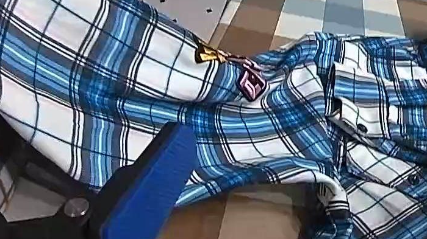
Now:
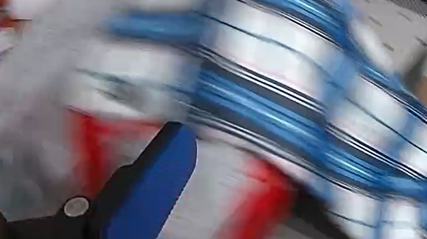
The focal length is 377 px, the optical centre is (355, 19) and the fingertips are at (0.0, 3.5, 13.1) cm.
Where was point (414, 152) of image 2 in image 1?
[144, 64]
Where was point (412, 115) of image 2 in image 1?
[133, 16]
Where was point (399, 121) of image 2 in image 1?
[109, 19]
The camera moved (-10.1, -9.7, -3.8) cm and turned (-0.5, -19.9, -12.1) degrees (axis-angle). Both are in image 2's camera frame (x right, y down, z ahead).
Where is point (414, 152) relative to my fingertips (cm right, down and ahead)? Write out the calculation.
Match in image 1: (144, 64)
Lens distortion: too large to triangulate
Depth by eye: about 27.2 cm
Right of the camera: about 4.5 cm
Down from the camera: about 10.2 cm
Offset = (right, down, depth) - fingertips = (4.5, 10.2, 27.2) - (0.0, 3.5, 13.1) = (4.5, 6.7, 14.1) cm
Between the fingers? no
